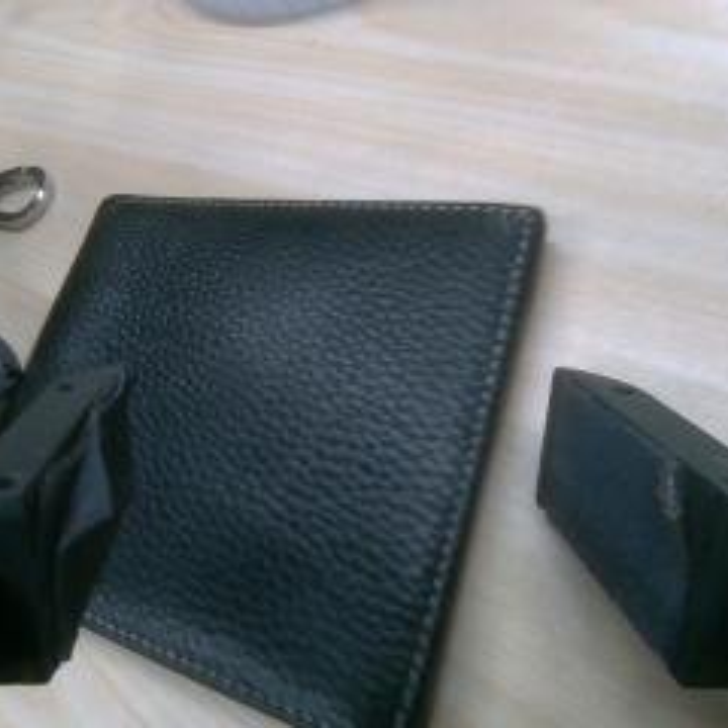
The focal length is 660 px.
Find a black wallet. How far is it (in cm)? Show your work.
Position in the image: (304, 323)
Opposite edges: (189, 675), (305, 204)
Apparent size = sqrt((305 - 189)**2 + (675 - 204)**2) = 485 px
Real size ~ 10.0 cm
Distance from the camera = focal length * real size / apparent size = 660 * 10.0 / 485 = 13.6 cm
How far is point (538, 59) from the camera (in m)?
0.15
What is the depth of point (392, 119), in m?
0.16
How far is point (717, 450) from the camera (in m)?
0.07
